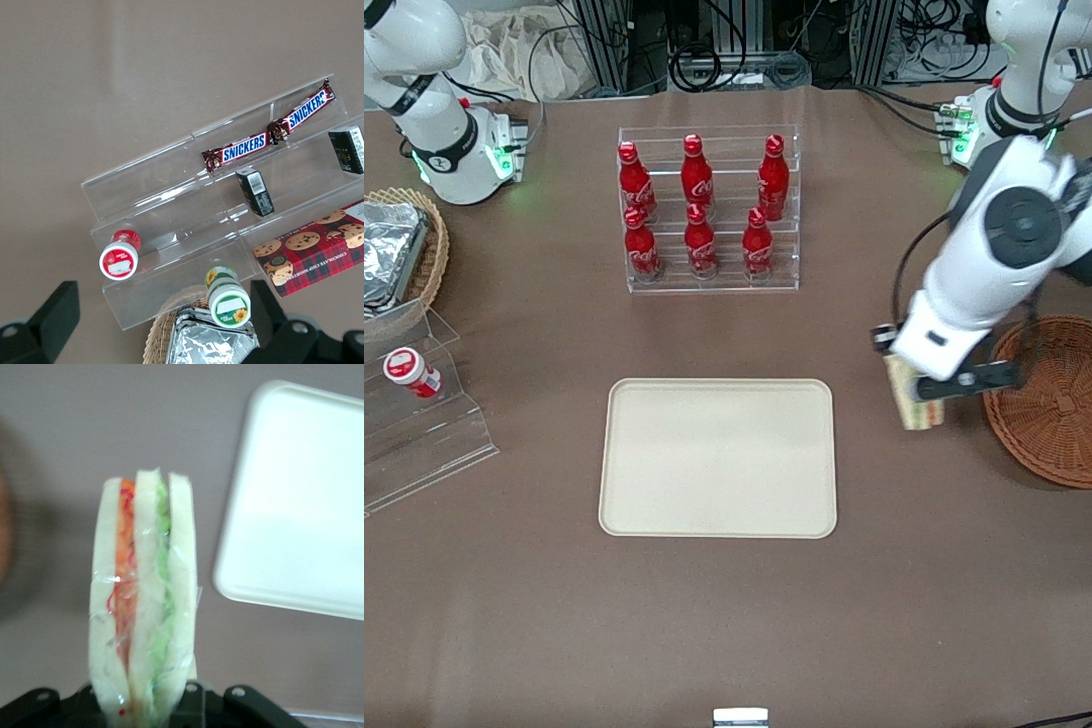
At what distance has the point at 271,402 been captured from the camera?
34.7cm

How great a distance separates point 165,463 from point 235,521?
0.371 ft

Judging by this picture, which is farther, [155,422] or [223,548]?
[223,548]

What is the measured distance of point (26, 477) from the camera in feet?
1.17

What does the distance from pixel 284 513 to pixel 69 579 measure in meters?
0.29

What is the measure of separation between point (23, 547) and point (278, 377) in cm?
37.2

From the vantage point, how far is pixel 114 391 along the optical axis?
340 millimetres

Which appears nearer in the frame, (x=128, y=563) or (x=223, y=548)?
(x=128, y=563)

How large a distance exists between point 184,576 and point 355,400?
14.55 inches

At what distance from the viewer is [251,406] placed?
0.35 metres

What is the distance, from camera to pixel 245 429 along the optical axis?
0.35 meters

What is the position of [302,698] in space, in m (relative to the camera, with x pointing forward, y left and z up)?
(0.439, -0.184, -0.234)

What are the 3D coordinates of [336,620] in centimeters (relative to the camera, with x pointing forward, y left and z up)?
(41.3, -22.2, -10.7)

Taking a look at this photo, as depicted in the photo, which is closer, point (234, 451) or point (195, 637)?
point (234, 451)

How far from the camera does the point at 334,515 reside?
378 millimetres

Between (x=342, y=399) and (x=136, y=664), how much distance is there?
390 millimetres

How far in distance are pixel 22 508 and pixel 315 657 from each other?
0.45 m

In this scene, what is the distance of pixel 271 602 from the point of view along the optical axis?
1.320ft

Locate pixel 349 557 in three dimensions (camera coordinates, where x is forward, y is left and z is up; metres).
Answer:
(0.392, -0.228, -0.016)

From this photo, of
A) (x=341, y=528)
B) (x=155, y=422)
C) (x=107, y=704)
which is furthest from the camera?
(x=341, y=528)

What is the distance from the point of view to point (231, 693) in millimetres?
107

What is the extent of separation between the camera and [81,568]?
38.4cm

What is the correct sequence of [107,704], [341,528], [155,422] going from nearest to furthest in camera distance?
1. [107,704]
2. [155,422]
3. [341,528]
